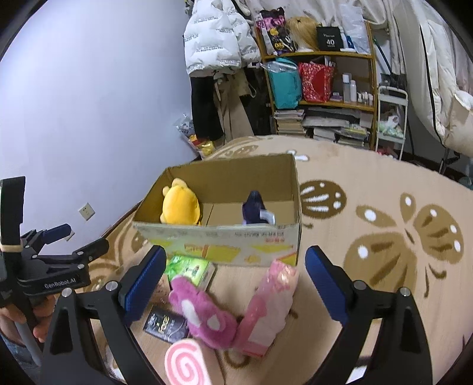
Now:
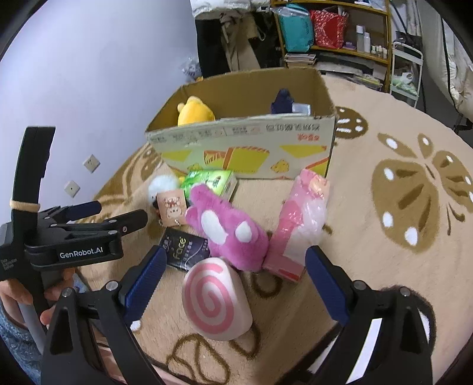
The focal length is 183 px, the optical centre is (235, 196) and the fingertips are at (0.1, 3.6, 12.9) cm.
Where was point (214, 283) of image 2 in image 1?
[190, 358]
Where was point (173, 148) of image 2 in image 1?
[157, 237]
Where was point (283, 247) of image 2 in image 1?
[248, 333]
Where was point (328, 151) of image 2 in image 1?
[296, 247]
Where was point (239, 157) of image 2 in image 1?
[214, 251]
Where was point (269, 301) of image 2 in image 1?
[239, 371]
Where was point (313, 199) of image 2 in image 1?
[279, 291]
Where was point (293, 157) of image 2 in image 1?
[263, 253]
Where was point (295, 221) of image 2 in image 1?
[260, 312]
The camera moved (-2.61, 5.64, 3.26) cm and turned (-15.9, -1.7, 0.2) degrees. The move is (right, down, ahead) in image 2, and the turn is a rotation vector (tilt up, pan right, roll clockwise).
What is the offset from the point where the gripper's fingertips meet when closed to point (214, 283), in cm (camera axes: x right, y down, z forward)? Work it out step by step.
Same point in image 1: (190, 358)
Lens distortion: too large to triangulate
Depth by eye ≈ 14.7 cm
Right of the camera ≈ -1.8 cm
Down from the camera ≈ 7.6 cm
Offset = (right, down, depth) - fingertips = (-1.8, 7.6, 14.7) - (0.1, 3.6, 12.9) = (-1.9, 4.0, 1.8) cm
Between the fingers? no
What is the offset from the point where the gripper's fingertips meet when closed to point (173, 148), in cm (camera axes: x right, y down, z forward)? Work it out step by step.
Same point in image 1: (157, 237)
Lens distortion: too large to triangulate
Depth by eye ≈ 23.5 cm
Right of the camera ≈ -8.5 cm
Down from the camera ≈ -6.6 cm
Offset = (right, down, depth) - fingertips = (-8.5, -6.6, 23.5) - (0.1, 3.6, 12.9) = (-8.6, -10.2, 10.6) cm
Between the fingers? no
